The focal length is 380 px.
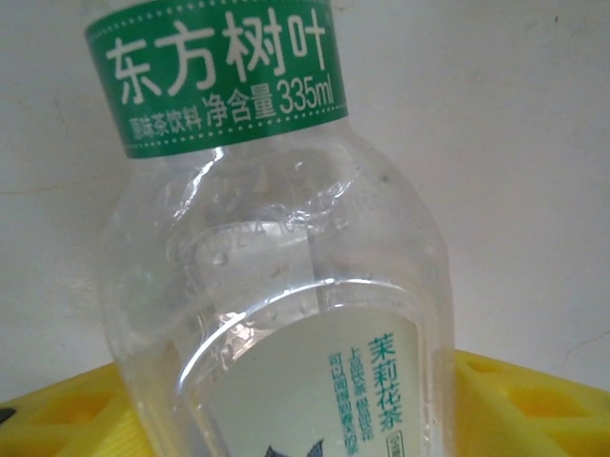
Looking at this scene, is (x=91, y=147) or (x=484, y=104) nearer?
(x=91, y=147)

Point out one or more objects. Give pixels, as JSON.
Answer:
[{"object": "clear tea bottle", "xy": [285, 286]}]

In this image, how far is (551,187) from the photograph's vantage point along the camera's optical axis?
0.125 m

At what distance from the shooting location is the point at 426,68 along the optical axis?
10.3cm

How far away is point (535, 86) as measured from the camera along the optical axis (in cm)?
11.2

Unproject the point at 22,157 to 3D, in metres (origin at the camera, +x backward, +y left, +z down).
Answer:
(-0.087, 0.067, -0.017)

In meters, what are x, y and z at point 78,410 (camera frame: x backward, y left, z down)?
(-0.070, 0.043, 0.035)

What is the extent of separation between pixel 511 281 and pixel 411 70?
3.29 inches

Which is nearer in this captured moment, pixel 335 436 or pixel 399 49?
pixel 335 436

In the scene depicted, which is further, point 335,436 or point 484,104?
point 484,104

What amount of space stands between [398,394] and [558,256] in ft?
0.339

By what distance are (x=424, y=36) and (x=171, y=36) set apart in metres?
0.069

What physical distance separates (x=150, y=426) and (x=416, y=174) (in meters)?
0.092

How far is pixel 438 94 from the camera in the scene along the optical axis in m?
0.106

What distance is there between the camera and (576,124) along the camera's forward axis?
12.0 cm

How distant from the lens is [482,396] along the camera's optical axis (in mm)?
66

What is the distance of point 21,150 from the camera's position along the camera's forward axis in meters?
0.087

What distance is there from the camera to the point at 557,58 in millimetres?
111
